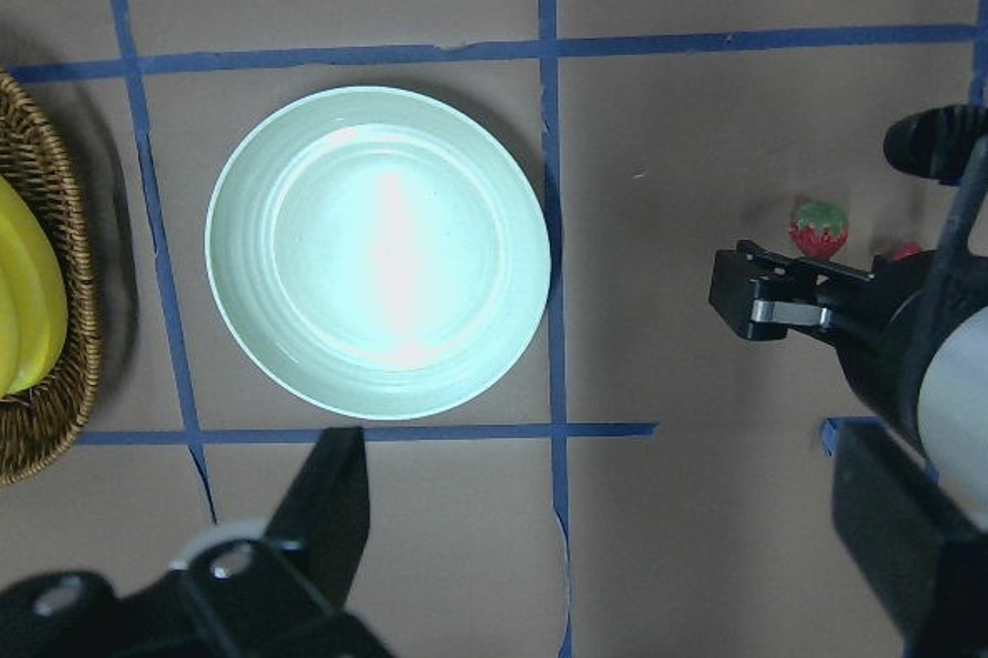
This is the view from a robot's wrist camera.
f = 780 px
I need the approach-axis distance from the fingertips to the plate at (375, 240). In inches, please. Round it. 12 inches along the approach axis.
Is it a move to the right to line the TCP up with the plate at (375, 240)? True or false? false
